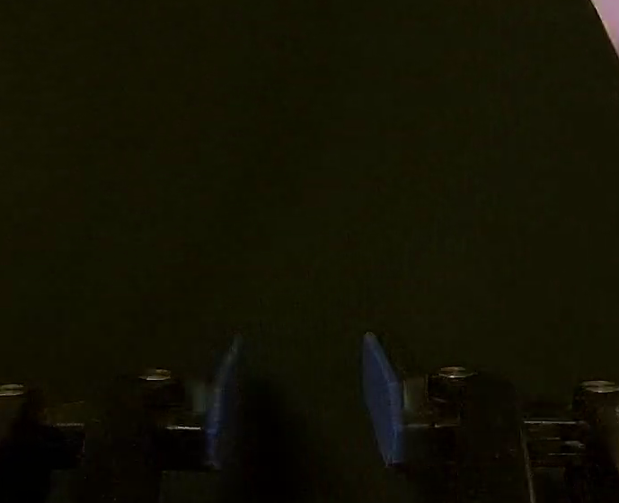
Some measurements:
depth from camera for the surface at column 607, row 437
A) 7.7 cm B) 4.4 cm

A) 7.7 cm

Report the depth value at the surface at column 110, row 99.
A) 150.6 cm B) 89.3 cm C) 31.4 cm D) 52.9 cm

C) 31.4 cm

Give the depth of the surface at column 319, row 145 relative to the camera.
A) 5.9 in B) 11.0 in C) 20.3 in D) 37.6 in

B) 11.0 in

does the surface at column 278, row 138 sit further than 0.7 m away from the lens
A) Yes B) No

B) No

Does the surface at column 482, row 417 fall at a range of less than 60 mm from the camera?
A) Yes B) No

B) No

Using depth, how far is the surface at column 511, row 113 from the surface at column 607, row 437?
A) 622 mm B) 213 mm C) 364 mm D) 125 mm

B) 213 mm

